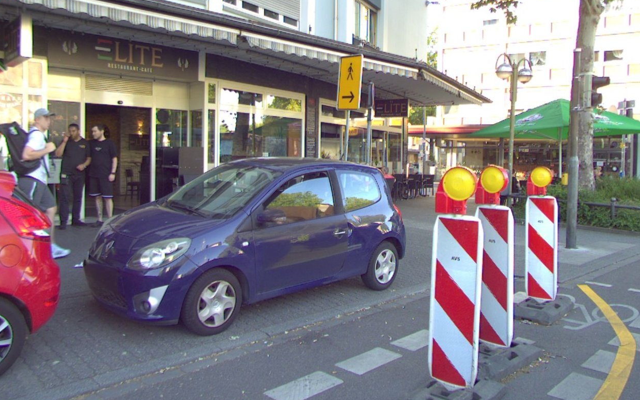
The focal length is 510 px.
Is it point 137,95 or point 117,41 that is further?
point 137,95

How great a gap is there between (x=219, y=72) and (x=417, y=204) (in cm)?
730

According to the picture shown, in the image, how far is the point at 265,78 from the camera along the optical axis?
1220 centimetres

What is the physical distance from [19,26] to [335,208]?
539cm

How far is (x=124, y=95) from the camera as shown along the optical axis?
33.7 feet

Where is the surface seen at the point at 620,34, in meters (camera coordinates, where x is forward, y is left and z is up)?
(30.00, -17.54, 9.30)

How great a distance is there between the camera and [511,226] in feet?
13.0

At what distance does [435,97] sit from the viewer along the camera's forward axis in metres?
19.8

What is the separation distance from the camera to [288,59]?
38.0ft

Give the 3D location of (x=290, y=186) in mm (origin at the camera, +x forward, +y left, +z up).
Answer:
(6898, 399, 177)

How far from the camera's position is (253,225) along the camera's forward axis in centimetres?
466

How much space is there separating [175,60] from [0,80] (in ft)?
10.6

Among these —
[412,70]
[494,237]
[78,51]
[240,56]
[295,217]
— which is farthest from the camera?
[412,70]

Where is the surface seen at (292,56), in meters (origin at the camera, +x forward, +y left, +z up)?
(11.52, 0.65, 3.17)

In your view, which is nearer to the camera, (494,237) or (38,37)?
(38,37)

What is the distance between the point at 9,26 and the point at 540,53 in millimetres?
31785

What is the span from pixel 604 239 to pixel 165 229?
8469 mm

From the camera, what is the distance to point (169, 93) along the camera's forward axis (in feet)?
36.0

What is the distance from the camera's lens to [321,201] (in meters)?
5.73

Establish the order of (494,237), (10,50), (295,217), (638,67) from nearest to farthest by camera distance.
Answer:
(295,217)
(10,50)
(494,237)
(638,67)

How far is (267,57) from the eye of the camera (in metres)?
11.5

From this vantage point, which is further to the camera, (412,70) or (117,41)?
(412,70)

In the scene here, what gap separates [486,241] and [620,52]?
89.1 ft
